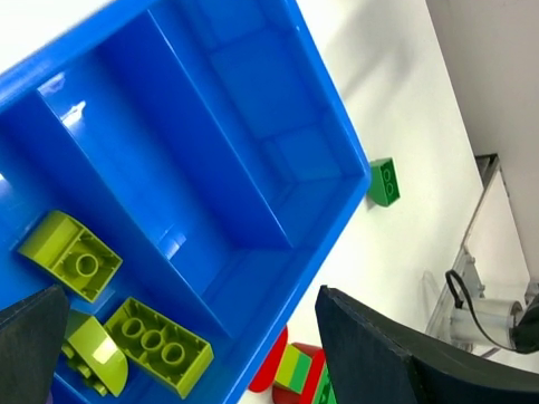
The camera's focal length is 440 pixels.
The green lego @ (63,247) stays put; if you carried the blue tray @ (181,122) there, would you move it right or left across the image?

left

Assuming the blue tray @ (181,122) stays put, should the green lego @ (63,247) be carried down or up in the picture to reach it?

up

